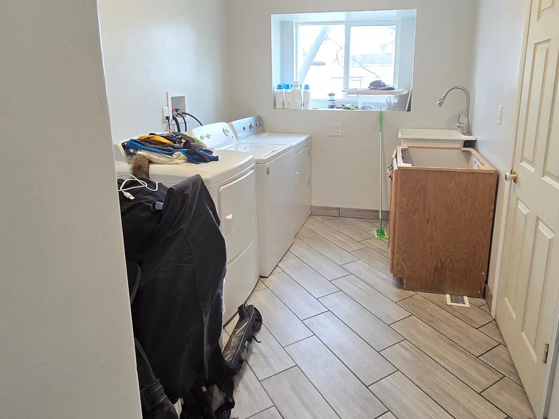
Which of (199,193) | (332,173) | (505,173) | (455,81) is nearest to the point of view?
(199,193)

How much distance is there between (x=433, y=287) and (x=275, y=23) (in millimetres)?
2847

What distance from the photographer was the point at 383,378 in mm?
1730

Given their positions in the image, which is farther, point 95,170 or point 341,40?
point 341,40

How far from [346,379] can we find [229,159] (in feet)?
4.10

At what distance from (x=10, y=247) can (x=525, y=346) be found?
6.01 ft

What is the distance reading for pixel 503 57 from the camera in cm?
199

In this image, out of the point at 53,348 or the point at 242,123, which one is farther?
the point at 242,123

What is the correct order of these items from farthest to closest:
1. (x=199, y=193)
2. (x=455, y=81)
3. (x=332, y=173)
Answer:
(x=332, y=173), (x=455, y=81), (x=199, y=193)

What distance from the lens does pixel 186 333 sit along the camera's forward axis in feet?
3.54

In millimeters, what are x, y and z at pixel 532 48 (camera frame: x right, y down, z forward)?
(1149, -732, 1495)

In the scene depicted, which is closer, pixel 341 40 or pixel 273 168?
pixel 273 168

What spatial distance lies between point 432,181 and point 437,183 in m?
0.03

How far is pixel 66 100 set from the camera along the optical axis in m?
0.56

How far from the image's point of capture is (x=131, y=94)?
86.7 inches

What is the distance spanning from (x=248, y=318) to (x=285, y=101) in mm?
2346

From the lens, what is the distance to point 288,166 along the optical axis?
2.89m

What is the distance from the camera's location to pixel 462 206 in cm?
213

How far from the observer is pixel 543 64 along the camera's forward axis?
1382 millimetres

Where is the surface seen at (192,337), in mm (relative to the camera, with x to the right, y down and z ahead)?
(-229, 341, 1086)

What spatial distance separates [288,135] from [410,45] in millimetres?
1526

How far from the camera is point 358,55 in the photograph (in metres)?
3.64

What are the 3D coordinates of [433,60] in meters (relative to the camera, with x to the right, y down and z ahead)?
(1.42, -1.37, 3.13)
